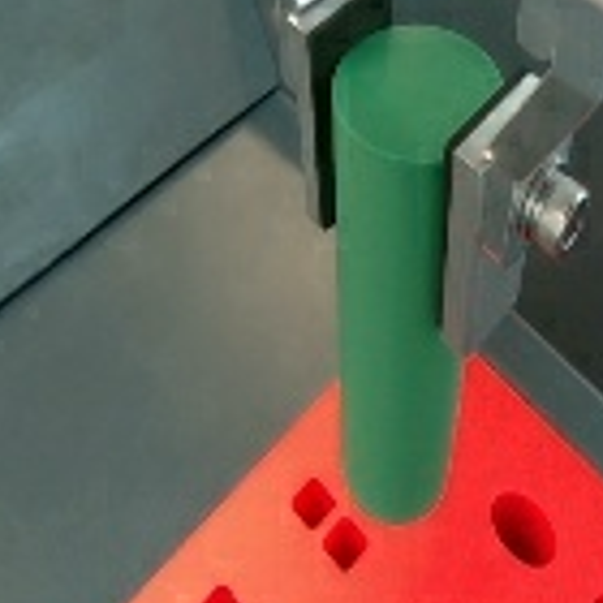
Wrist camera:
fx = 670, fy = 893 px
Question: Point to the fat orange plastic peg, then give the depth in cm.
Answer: No fat orange plastic peg in this image.

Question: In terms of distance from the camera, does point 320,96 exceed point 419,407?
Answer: No.

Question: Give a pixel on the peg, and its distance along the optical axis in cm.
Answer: 394,269, 12.6 centimetres

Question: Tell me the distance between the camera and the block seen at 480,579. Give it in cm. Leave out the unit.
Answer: 32.4

